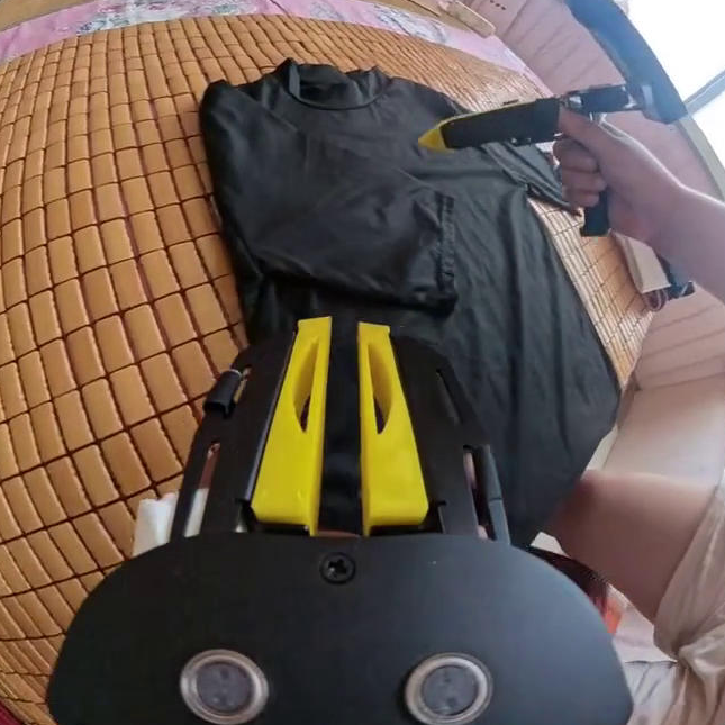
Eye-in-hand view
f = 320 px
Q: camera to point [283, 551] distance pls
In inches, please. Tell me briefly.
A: The estimated depth of point [283, 551] from the camera is 2.1 in.
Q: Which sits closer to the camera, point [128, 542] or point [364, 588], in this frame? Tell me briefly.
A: Of point [128, 542] and point [364, 588], nearest the camera position is point [364, 588].
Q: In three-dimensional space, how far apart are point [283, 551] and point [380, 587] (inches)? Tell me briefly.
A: The 3D distance between point [283, 551] and point [380, 587] comes to 0.7 in.
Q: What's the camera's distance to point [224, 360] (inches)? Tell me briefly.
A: Point [224, 360] appears at a camera distance of 9.0 in.
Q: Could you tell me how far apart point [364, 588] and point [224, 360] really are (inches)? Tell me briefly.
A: The straight-line distance between point [364, 588] and point [224, 360] is 8.4 in.
